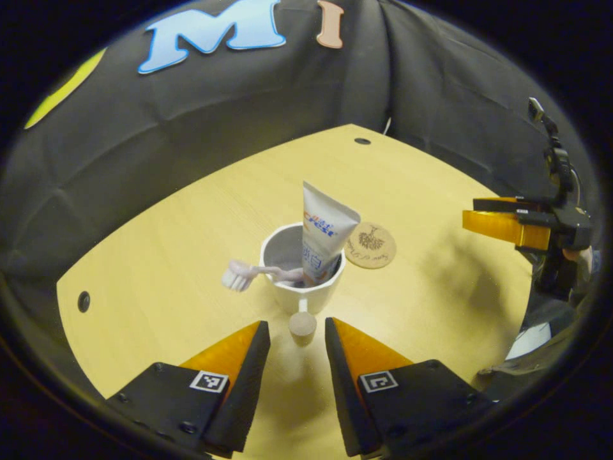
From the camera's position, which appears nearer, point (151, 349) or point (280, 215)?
point (151, 349)

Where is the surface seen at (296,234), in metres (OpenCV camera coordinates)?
(-0.011, 0.006, 0.235)

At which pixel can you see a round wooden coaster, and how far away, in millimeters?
(370, 245), 329 millimeters

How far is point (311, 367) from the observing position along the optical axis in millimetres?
199

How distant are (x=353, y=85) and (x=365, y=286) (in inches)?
32.73

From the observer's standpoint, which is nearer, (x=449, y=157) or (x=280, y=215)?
(x=280, y=215)

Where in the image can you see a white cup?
(302, 281)

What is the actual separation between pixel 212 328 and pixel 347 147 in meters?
0.632

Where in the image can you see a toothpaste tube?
(324,238)

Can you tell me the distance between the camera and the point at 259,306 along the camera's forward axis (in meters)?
0.258

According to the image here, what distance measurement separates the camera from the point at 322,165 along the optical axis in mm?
505

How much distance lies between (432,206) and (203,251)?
1.616 feet

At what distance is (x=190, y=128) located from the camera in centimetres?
40.1

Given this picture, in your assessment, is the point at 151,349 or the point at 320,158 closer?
the point at 151,349

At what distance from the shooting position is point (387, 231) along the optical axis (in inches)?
13.78

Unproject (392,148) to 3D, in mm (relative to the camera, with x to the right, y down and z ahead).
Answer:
(298, -316, 606)

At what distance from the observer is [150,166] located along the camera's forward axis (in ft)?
1.256

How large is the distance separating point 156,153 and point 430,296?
67.2 centimetres

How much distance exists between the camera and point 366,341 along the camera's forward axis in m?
0.103

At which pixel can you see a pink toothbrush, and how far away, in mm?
(241, 270), 105 mm

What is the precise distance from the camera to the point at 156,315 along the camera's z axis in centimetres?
22.8
